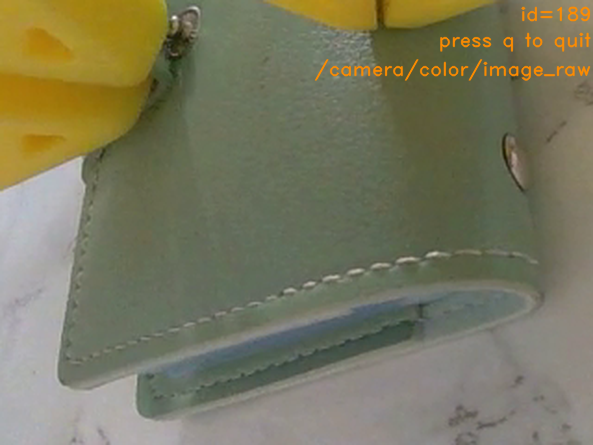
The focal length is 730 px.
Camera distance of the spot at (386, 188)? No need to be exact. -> 0.08 metres
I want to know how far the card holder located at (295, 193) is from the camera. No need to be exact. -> 0.09 metres
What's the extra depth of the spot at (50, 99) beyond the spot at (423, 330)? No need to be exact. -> 0.02 metres
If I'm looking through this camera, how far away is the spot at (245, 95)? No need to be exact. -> 0.10 metres
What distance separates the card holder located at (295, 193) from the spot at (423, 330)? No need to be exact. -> 0.02 metres
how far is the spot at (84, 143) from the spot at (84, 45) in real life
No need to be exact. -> 0.02 metres
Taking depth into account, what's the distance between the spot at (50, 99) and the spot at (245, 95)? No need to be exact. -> 0.03 metres
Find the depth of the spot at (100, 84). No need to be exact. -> 0.11 metres
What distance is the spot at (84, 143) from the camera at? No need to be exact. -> 0.11 metres
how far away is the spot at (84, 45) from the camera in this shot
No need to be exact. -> 0.10 metres
